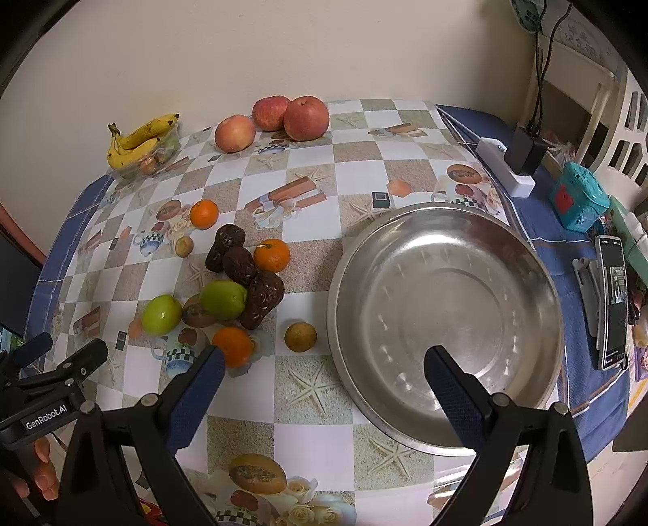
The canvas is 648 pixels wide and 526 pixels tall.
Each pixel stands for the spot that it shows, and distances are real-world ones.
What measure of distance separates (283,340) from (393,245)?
0.14 metres

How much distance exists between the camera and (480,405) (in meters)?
0.06

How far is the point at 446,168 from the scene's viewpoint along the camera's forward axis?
0.29 metres

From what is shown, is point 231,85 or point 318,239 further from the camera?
point 231,85

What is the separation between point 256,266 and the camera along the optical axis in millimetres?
239

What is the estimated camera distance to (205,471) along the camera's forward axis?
16.1 centimetres

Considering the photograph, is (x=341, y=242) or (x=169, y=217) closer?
(x=341, y=242)

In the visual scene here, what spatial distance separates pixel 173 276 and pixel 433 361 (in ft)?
0.97

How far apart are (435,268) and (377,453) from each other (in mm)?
182

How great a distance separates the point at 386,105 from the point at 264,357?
487 millimetres

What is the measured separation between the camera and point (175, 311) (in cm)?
22.2

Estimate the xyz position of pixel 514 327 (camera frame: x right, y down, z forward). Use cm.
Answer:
(19.2, 4.9, 19.2)

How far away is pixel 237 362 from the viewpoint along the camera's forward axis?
7.69 inches

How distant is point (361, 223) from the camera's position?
0.27 meters

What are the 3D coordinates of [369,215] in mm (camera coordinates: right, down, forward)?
(54, -72, 275)

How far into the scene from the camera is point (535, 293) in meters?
0.19

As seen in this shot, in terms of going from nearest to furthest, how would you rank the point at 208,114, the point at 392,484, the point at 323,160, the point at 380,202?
the point at 392,484
the point at 380,202
the point at 323,160
the point at 208,114

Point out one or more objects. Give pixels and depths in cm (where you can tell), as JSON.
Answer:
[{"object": "bananas", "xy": [140, 140], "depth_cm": 37.2}, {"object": "steel bowl", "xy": [539, 259]}]
